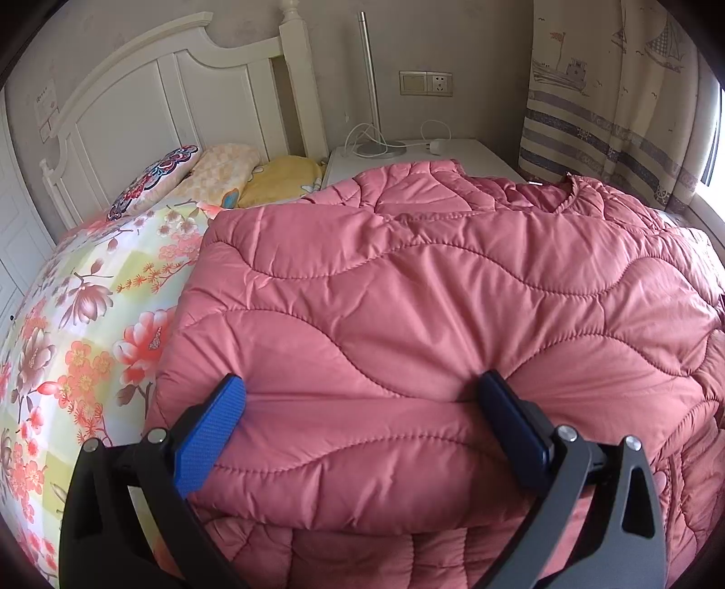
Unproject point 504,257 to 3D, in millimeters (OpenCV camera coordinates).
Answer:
(67, -19, 118)

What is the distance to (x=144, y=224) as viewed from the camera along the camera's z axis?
0.24m

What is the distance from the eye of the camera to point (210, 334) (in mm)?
114

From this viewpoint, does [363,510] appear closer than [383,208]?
Yes

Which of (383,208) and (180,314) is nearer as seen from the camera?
(180,314)

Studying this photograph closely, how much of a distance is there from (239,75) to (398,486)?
39.70 inches

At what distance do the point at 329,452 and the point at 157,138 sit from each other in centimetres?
116.5

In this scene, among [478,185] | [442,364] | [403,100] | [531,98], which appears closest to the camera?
[442,364]

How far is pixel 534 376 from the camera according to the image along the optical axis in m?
0.10

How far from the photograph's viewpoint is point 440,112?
75.5 cm

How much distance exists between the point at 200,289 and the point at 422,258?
0.11 meters

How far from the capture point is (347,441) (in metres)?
0.09

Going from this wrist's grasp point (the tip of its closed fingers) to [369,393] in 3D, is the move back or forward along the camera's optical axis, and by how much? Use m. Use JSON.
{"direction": "back", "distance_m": 0.026}

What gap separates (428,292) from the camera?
0.12 meters

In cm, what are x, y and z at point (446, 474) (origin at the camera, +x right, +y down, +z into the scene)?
(2.9, 6.0, 7.9)

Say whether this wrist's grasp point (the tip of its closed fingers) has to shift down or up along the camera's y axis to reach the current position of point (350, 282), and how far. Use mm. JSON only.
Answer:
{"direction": "up", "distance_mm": 42}

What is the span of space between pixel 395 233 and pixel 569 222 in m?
0.10

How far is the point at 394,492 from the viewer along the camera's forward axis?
0.08 meters

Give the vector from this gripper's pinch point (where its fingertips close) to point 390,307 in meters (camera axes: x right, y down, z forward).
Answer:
(0.013, -0.031, -0.017)

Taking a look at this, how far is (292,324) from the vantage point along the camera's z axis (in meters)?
0.12

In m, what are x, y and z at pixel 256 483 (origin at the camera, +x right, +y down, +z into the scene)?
(-0.038, 0.067, 0.080)

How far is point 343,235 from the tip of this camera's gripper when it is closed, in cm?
6.7

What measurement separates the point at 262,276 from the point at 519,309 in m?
0.12

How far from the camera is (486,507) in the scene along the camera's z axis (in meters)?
0.07

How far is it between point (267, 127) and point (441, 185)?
79.8 centimetres

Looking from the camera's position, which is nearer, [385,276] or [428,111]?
[385,276]

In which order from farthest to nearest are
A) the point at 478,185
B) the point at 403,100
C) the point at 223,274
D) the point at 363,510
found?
the point at 403,100, the point at 478,185, the point at 223,274, the point at 363,510
